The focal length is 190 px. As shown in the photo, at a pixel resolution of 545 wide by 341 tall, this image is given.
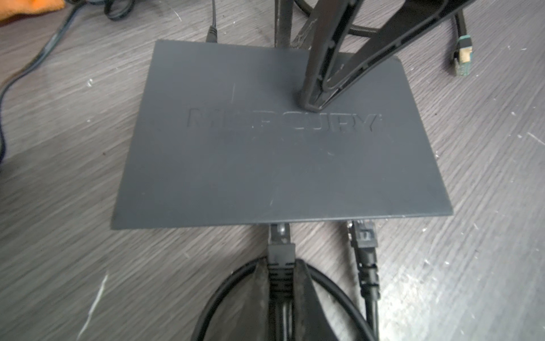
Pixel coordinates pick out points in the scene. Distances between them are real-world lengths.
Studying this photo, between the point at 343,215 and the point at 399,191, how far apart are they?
3.4 centimetres

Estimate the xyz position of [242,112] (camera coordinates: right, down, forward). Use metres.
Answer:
(-0.021, -0.027, 0.109)

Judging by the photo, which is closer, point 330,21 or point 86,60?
point 330,21

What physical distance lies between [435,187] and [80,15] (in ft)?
0.881

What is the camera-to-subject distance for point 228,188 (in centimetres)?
9.2

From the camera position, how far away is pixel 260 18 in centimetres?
16.9

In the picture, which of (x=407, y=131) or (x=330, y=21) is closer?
(x=330, y=21)

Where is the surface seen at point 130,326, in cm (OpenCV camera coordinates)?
(-6.7, 6.9, 8.6)

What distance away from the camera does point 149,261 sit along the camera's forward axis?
9.6 cm

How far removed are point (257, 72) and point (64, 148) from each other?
0.397ft

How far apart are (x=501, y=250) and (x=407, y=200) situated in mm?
85

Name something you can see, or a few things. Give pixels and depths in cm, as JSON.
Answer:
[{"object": "switch", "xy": [280, 153], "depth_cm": 10.2}, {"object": "plug", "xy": [280, 251], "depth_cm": 8.9}]

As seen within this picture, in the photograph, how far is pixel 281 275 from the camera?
0.086 metres

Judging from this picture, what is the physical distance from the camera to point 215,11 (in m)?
0.165

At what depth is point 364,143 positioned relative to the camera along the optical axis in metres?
0.109

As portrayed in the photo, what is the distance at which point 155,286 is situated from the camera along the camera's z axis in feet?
0.303

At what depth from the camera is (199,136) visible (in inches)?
4.00
